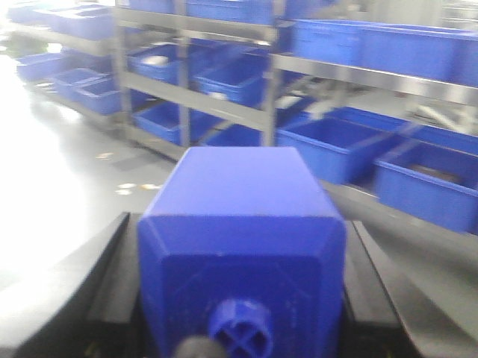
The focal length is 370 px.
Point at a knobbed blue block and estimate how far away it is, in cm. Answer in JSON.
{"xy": [239, 253], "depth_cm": 7.2}
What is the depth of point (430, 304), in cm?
7.7
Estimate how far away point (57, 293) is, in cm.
7.2
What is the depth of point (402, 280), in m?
0.086
